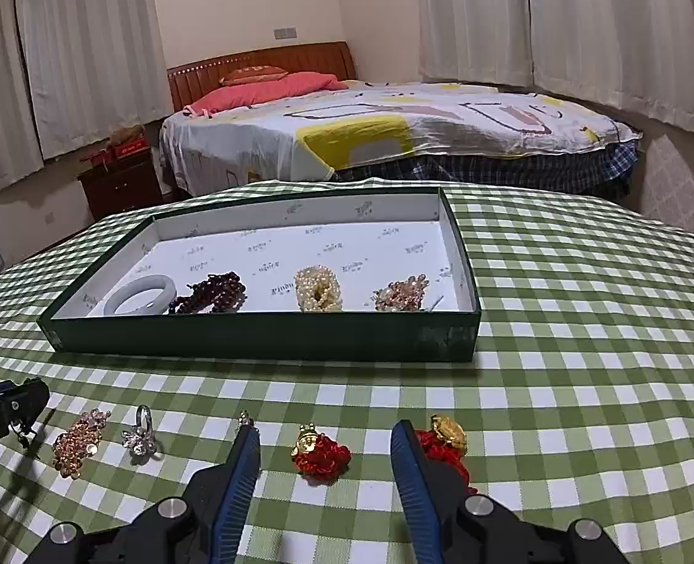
Given the spot at pixel x=313, y=323 and the spot at pixel x=26, y=196, the farther one from the lens is the spot at pixel x=26, y=196.
From the viewpoint of this photo, the spot at pixel x=264, y=246 is 360 mm away.
Between the spot at pixel x=251, y=418 and the spot at pixel x=511, y=259, the one lying at greater depth is the spot at pixel x=511, y=259.
distance from the spot at pixel x=26, y=196 to the spot at pixel x=264, y=246 is roughly 2534 mm
The camera sees the spot at pixel x=626, y=491 at a depth of 119 mm.
From the viewpoint of this photo, the spot at pixel x=538, y=351 is 206 mm away.
